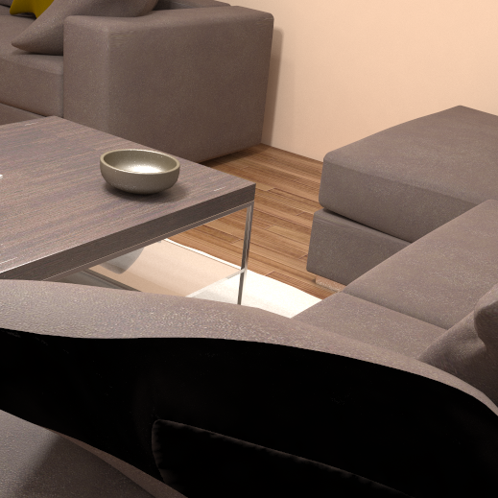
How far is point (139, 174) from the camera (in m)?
2.351
